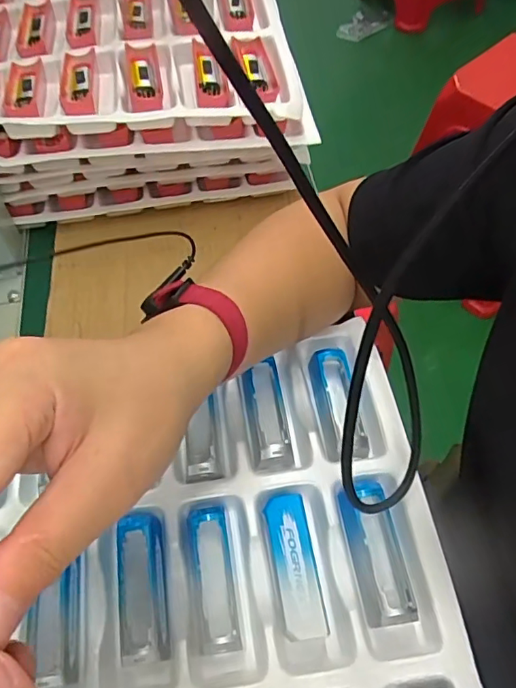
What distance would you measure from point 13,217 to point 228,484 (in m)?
0.349

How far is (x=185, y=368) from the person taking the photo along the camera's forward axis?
22.9cm

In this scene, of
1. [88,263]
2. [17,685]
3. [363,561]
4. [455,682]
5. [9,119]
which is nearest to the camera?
[17,685]

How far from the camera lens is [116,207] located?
50.6 centimetres

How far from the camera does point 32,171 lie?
1.468ft

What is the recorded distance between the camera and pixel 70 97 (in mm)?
431

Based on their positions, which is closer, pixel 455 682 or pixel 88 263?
pixel 455 682

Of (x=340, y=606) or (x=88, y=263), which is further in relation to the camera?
(x=88, y=263)

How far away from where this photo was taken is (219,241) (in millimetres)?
515

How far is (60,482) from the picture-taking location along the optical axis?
0.177 meters

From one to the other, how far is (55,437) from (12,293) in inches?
13.79

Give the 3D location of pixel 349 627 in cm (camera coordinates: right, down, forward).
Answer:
(5.2, 16.4, 31.2)

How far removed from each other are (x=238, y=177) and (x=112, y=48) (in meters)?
0.164

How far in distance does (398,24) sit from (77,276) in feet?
7.130

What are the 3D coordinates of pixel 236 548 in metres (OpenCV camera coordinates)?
(-0.014, 0.128, 0.333)

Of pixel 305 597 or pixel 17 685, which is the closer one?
pixel 17 685

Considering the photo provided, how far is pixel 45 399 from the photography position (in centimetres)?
17.1

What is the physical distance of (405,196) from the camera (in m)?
0.341

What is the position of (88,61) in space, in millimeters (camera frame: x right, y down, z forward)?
(-158, -263, 479)

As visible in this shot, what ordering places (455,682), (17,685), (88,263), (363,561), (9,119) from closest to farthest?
(17,685), (455,682), (363,561), (9,119), (88,263)

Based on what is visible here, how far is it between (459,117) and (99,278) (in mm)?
990

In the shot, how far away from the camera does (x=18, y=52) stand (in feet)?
1.601
